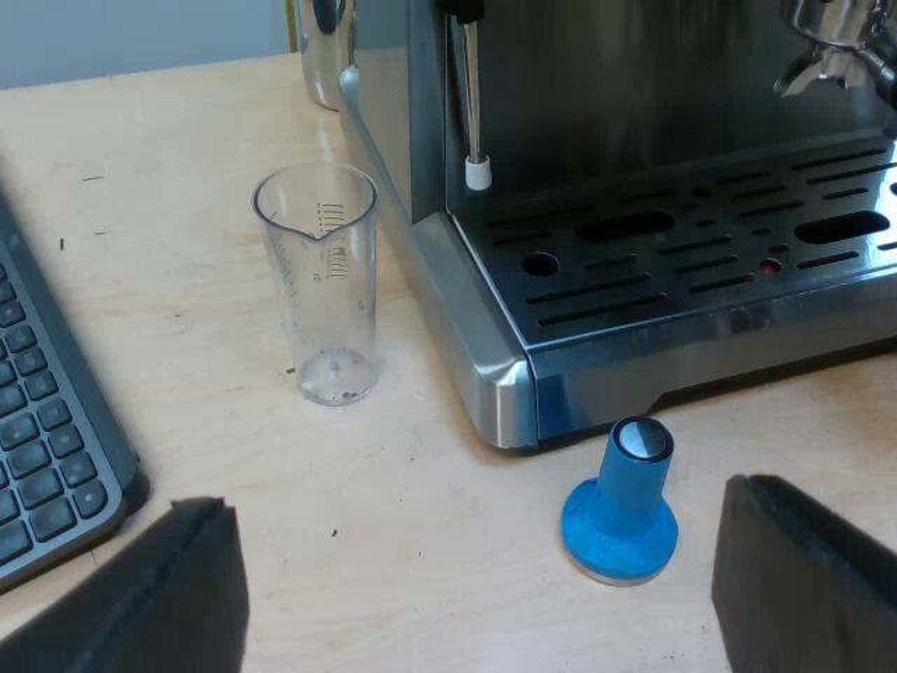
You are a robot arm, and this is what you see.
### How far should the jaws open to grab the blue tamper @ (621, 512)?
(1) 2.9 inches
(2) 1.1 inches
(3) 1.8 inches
(3)

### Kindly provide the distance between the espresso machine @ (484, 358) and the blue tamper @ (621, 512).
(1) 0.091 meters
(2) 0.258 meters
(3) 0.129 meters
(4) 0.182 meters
(1)

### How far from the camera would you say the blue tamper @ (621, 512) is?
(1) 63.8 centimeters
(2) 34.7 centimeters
(2)

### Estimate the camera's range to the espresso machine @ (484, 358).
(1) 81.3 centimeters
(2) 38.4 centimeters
(2)

